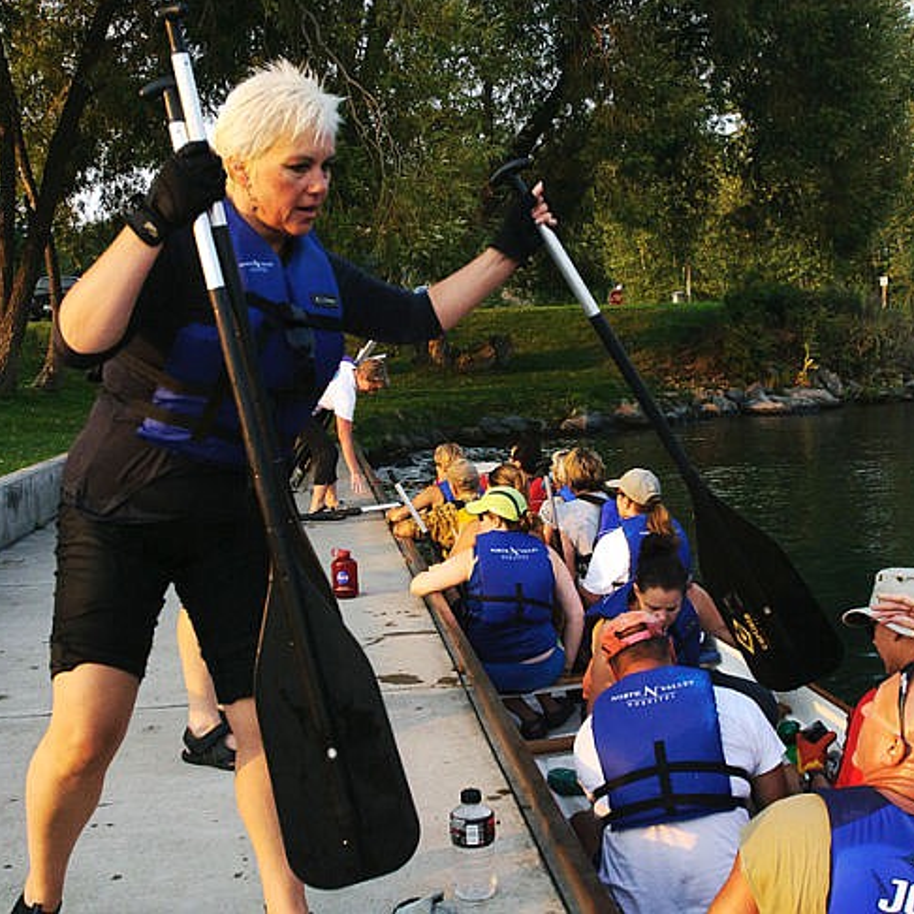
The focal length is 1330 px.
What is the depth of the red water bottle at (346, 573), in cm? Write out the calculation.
Edge pixels: (342, 548), (346, 599)
Real size ≈ 32.8 cm
Apparent size = sqrt((346 - 342)^2 + (599 - 548)^2) = 51 px
Distance = focal length * real size / apparent size = 1330 * 32.8 / 51 = 855.4 cm
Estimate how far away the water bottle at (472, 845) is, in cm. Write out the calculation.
Edge pixels: (472, 787), (473, 904)
Real size ≈ 36.9 cm
Apparent size = sqrt((473 - 472)^2 + (904 - 787)^2) = 117 px
Distance = focal length * real size / apparent size = 1330 * 36.9 / 117 = 419.5 cm
